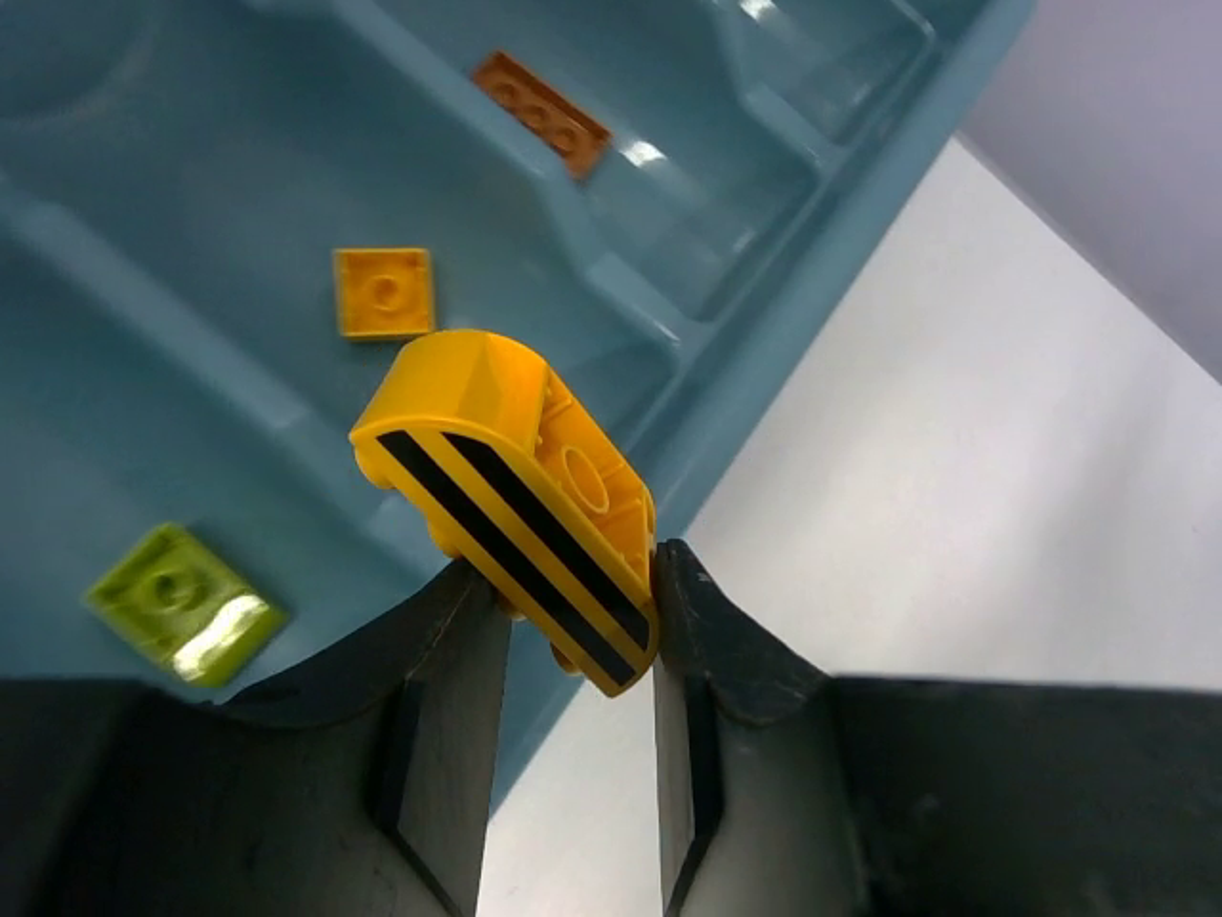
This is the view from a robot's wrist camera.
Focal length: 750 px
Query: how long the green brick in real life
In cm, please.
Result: 4.8 centimeters
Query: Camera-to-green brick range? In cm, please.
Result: 23.2 centimeters
